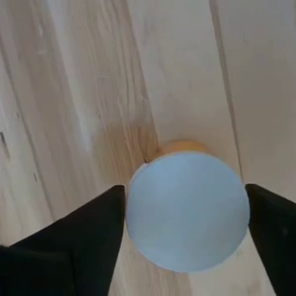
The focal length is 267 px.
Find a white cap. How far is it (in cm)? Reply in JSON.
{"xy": [186, 209], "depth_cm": 10.1}
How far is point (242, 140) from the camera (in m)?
0.155
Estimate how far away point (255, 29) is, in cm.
14.5
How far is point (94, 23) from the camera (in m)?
0.149
